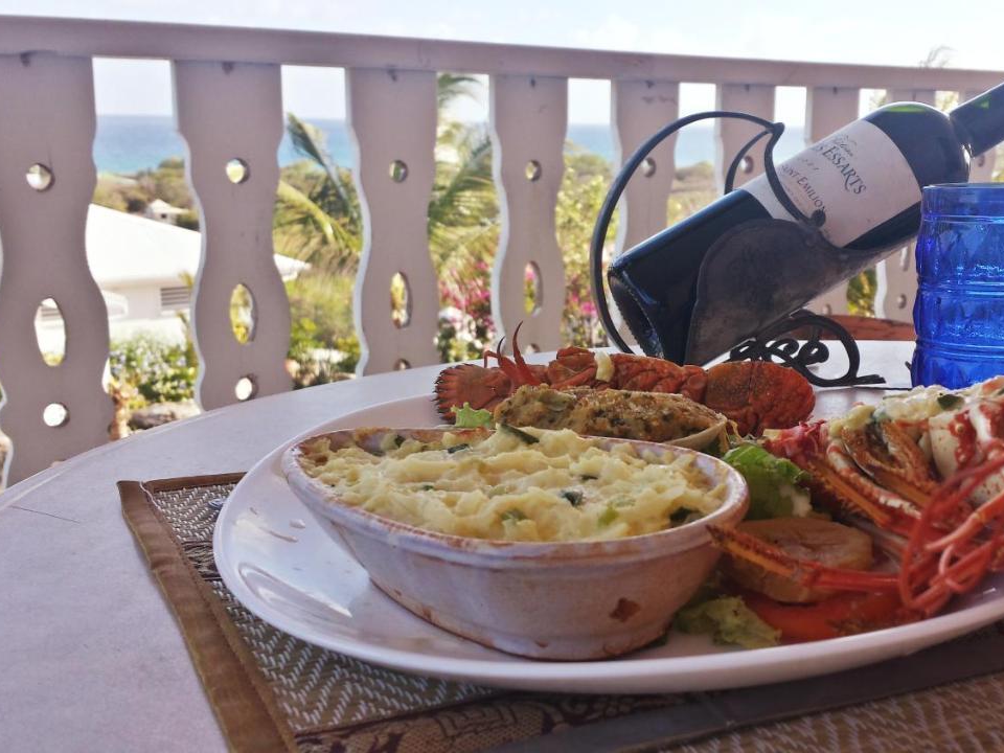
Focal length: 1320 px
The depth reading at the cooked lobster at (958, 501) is forty-one centimetres.
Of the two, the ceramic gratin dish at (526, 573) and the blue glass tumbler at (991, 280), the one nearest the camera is the ceramic gratin dish.
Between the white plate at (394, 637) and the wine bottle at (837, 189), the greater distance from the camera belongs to the wine bottle.
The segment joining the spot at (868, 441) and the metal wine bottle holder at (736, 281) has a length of twenty-seven centimetres.
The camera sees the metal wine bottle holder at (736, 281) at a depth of seventy-three centimetres.
